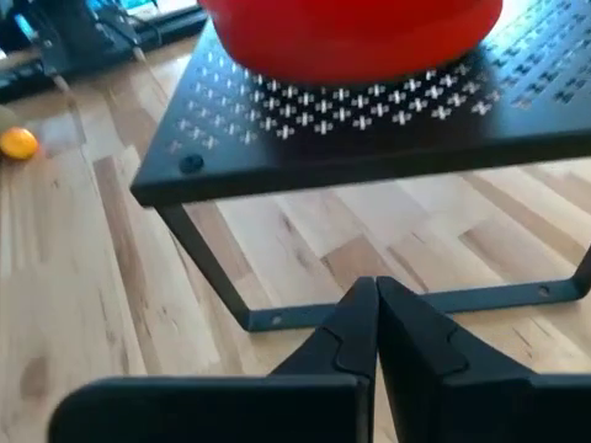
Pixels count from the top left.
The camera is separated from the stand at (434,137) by 15 cm.
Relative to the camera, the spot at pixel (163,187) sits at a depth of 16 cm.
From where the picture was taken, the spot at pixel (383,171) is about 15 cm away.
